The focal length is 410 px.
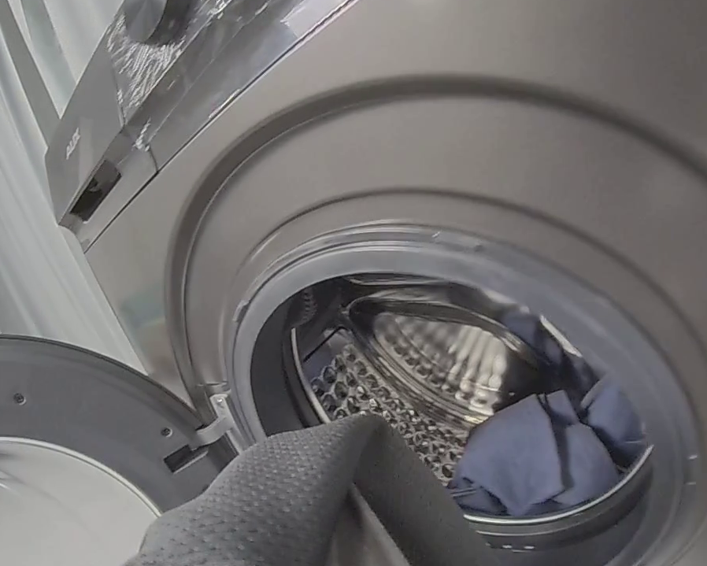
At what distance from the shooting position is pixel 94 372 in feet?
0.98

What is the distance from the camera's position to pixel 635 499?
24.7 cm

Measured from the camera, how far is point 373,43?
0.509 feet

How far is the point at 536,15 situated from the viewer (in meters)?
0.12

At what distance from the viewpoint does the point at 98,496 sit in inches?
11.34

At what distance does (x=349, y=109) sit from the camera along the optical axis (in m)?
0.18

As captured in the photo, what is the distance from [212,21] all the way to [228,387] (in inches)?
11.56

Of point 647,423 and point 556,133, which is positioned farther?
point 647,423

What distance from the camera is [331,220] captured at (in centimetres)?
21.9

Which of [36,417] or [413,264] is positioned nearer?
[413,264]

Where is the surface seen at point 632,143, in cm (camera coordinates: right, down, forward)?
(10.3, -4.8, 13.1)

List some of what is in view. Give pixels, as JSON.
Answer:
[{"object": "cloth", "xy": [247, 530]}]

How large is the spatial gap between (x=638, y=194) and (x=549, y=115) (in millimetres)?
46

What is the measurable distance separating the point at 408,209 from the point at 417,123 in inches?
1.64

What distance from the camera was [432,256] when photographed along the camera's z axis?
0.19 metres

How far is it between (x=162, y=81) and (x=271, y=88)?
0.259ft

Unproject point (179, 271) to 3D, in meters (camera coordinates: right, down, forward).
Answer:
(-0.136, -0.008, 0.304)

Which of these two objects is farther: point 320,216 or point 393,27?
point 320,216
